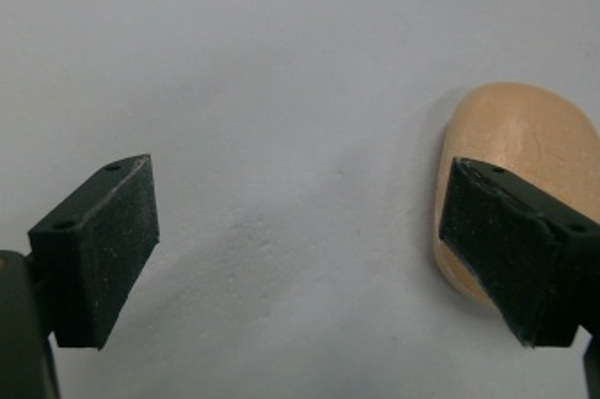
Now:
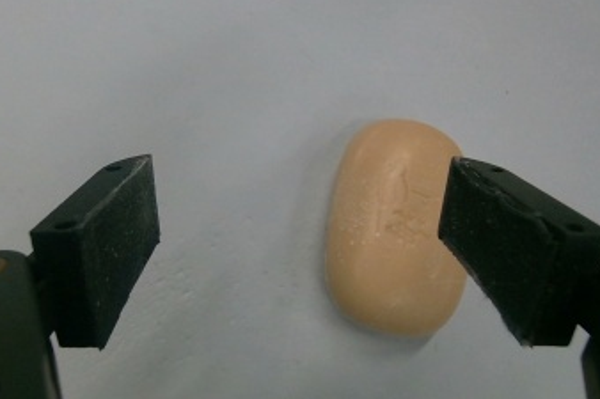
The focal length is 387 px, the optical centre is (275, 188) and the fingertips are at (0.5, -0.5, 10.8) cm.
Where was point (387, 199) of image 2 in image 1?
[518, 156]
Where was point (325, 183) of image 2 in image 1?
[426, 147]
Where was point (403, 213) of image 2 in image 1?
[537, 174]
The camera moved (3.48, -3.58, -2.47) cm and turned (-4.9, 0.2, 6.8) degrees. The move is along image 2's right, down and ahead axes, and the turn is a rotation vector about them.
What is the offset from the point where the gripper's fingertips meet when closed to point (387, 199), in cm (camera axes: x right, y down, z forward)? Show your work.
Match in image 1: (518, 156)
Lens distortion: small
With the camera's turn undone = (518, 156) rotated by (4.9, -0.2, -6.8) degrees = (512, 94)
Shift in x = 512 - 387 = 125 px
Pixels from centre = 512 - 275 = 237 px
Depth = (focal length · move right - pixels from centre · move ahead) / shift = (387 · 3.48 - 237 · (-2.47)) / 125 = (1346.76 - (-585.39)) / 125 = 1932.15 / 125 = 15.5 cm
Right of the camera = (x - centre x) · depth / focal length = (387 - 275) · 15.5 / 387 = 4.5 cm
Down from the camera = (y - centre y) · depth / focal length = (199 - 188) · 15.5 / 387 = 0.4 cm
From the fingertips = (right, down, depth) - fingertips = (4.5, 0.4, 15.5) - (0.5, -0.5, 10.8) = (4.0, 0.9, 4.7) cm
Between the fingers? no
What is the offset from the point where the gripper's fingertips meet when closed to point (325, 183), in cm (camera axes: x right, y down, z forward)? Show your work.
Match in image 1: (426, 147)
Lens distortion: small
With the camera's turn undone = (426, 147) rotated by (4.9, -0.2, -6.8) degrees = (419, 95)
Shift in x = 419 - 325 = 94 px
Pixels from centre = 419 - 275 = 144 px
Depth = (focal length · move right - pixels from centre · move ahead) / shift = (387 · 3.48 - 144 · (-2.47)) / 94 = (1346.76 - (-355.68)) / 94 = 1702.44 / 94 = 18.1 cm
Right of the camera = (x - centre x) · depth / focal length = (325 - 275) · 18.1 / 387 = 2.3 cm
Down from the camera = (y - centre y) · depth / focal length = (183 - 188) · 18.1 / 387 = -0.2 cm
From the fingertips = (right, down, depth) - fingertips = (2.3, -0.2, 18.1) - (0.5, -0.5, 10.8) = (1.8, 0.3, 7.3) cm
Between the fingers? no
